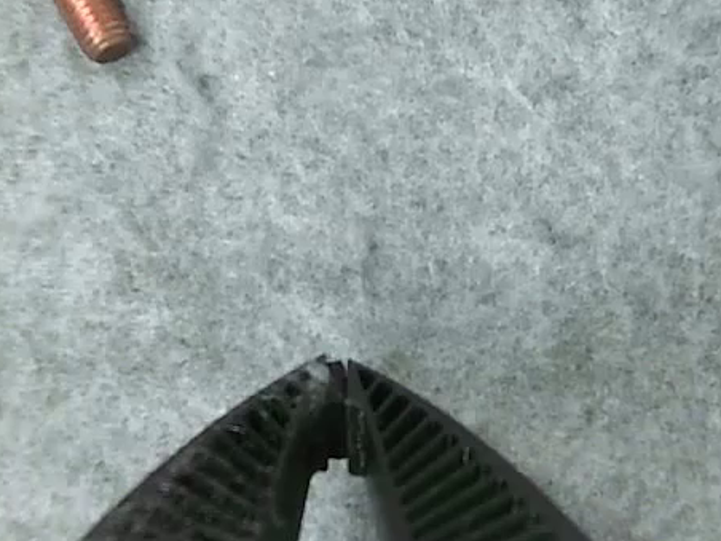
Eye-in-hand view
### Tell me which of the spot at pixel x=252, y=509 and the spot at pixel x=648, y=522 is more distant from the lens.
A) the spot at pixel x=648, y=522 B) the spot at pixel x=252, y=509
A

### How far is the spot at pixel x=685, y=101 to the spot at pixel x=374, y=446?
A) 9 centimetres B) 5 centimetres C) 17 centimetres
A

### Depth to the spot at pixel x=283, y=476, please.
A) 10 centimetres B) 16 centimetres
A

### Looking at this photo, what's the depth of the spot at pixel x=374, y=446?
A) 11 centimetres B) 7 centimetres
A

### How far does the spot at pixel x=367, y=150 lie from the point of view of this shot?
A) 14 centimetres B) 20 centimetres
A

